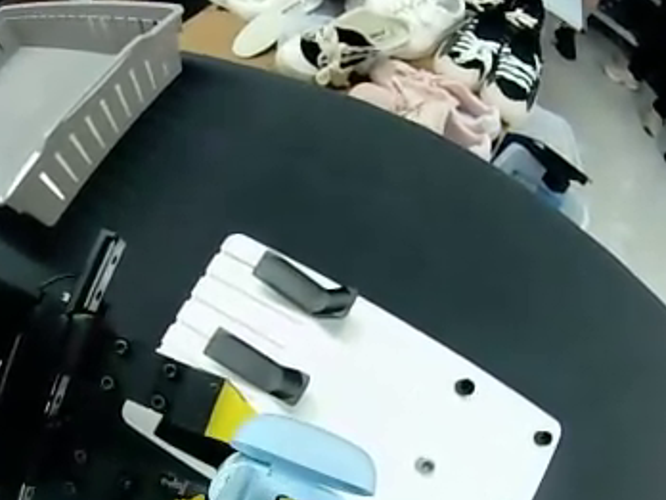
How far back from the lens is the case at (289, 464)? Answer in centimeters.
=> Its depth is about 10.6 cm.
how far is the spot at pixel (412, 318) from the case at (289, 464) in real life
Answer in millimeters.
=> Close to 198 mm.
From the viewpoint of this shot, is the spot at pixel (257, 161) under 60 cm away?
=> yep
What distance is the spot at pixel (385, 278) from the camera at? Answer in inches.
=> Somewhere near 11.8 in.
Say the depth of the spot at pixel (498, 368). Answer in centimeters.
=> It's 28.2 cm away.
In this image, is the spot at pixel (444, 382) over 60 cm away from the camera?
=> nope
